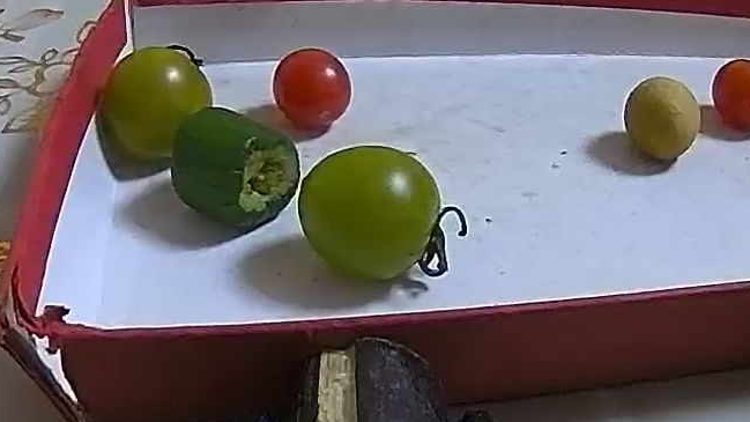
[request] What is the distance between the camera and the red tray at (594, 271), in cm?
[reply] 23 cm.
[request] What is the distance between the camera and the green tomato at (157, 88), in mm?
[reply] 250 mm.
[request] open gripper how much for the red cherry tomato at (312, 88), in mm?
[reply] 25 mm.
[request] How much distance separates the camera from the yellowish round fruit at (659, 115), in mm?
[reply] 268 mm.
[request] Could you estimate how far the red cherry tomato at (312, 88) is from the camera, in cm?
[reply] 28 cm.
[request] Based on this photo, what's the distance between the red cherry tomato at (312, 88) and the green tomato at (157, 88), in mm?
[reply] 52 mm.
